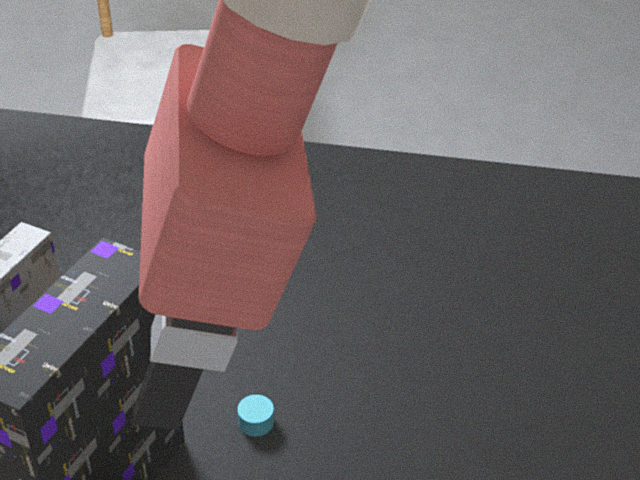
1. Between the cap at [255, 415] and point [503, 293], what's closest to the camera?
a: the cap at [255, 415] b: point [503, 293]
a
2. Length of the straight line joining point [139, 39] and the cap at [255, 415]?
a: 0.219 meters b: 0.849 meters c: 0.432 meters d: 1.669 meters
d
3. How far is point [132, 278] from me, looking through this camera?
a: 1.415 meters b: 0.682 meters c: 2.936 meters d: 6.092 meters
b
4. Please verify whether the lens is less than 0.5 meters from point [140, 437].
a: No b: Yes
a
